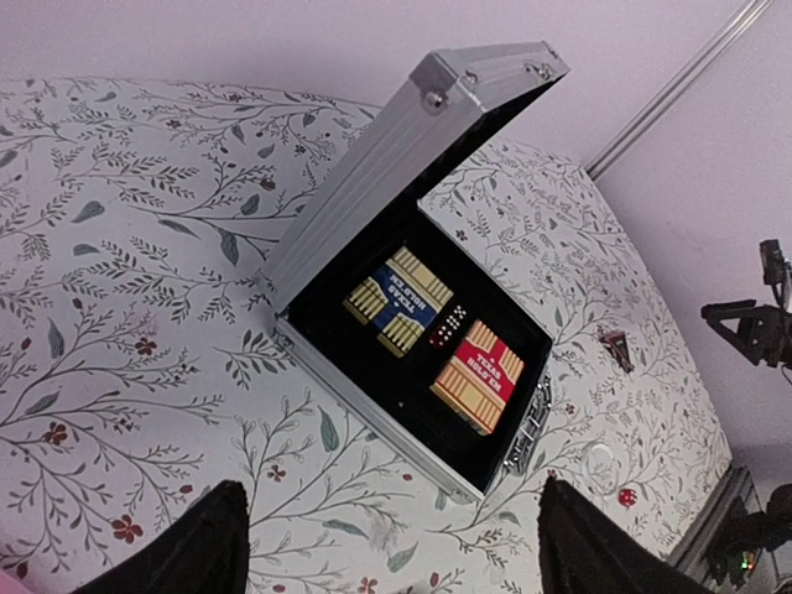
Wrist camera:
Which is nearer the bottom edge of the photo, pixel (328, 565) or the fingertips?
Pixel (328, 565).
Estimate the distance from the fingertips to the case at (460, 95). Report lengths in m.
Roughly 0.135 m.
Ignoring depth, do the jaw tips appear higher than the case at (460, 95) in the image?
No.
